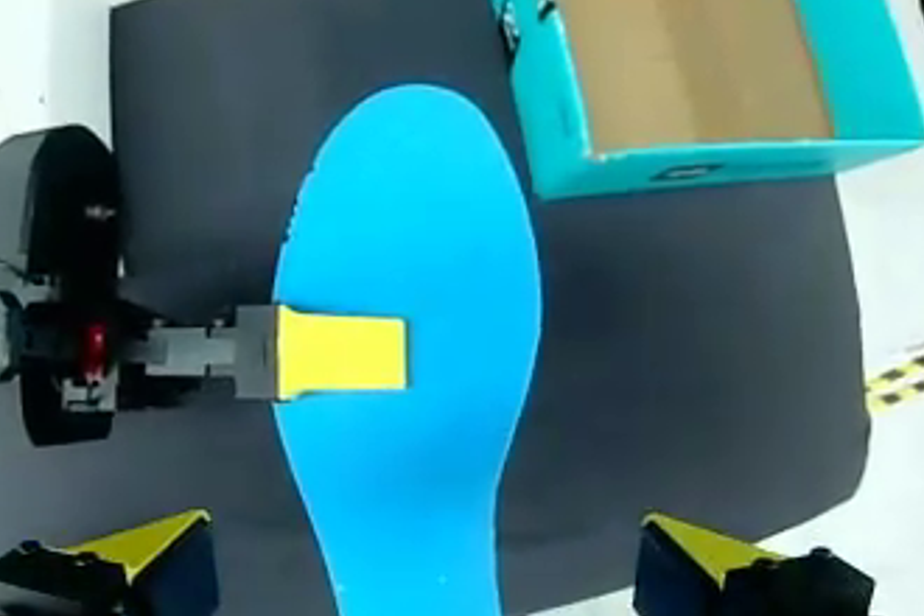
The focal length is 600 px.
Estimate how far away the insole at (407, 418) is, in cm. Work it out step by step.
Real span ≈ 7.7 cm
Endpoints: (278, 418), (516, 418)
Span in pixels = 516 - 278 = 238 px
Depth = focal length × real span / span in pixels = 600 × 7.7 / 238 = 19.4 cm
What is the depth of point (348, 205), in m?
0.195
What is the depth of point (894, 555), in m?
1.416
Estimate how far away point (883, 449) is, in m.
1.405
